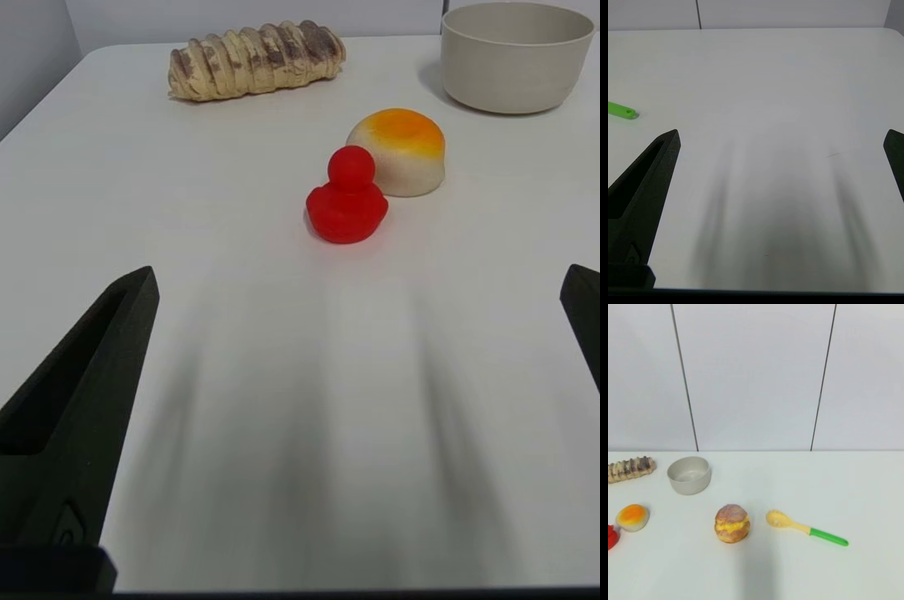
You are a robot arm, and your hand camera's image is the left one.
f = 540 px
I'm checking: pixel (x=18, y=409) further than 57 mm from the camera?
Yes.

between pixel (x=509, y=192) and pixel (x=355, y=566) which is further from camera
Pixel (x=509, y=192).

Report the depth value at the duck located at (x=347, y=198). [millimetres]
Approx. 292 mm.

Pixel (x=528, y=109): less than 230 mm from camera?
No.

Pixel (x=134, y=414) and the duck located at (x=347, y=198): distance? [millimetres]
Approx. 155 mm.

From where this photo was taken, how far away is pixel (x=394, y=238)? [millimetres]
Approx. 304 mm.

